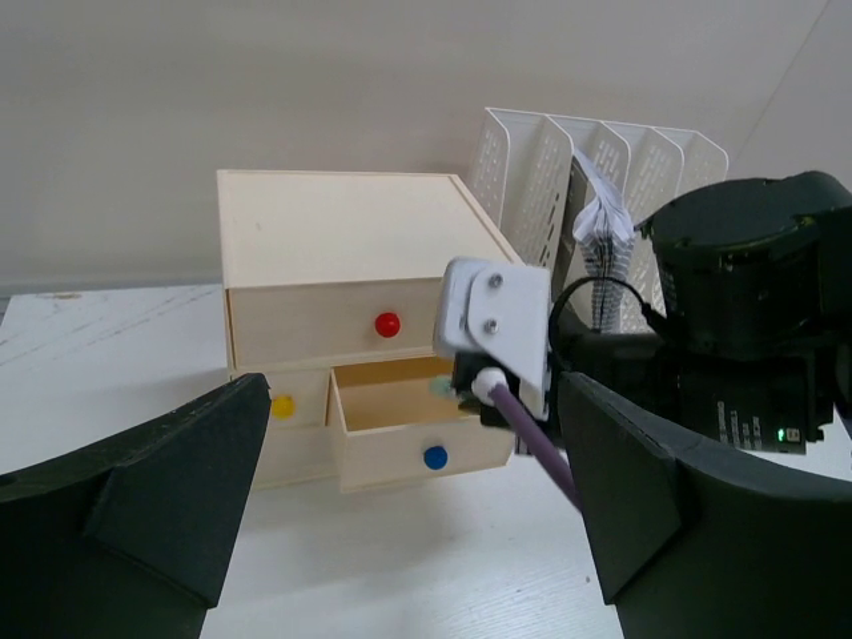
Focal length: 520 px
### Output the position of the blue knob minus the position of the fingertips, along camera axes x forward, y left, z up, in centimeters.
[25.6, -1.1, -8.4]

